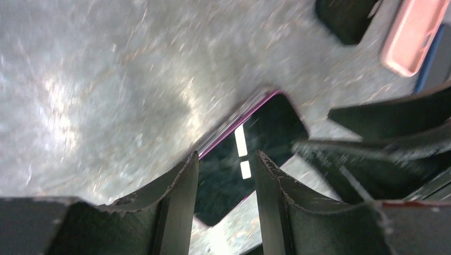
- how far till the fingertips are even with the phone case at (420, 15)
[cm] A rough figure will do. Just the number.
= 23
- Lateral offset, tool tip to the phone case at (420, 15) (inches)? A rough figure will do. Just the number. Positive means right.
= 10
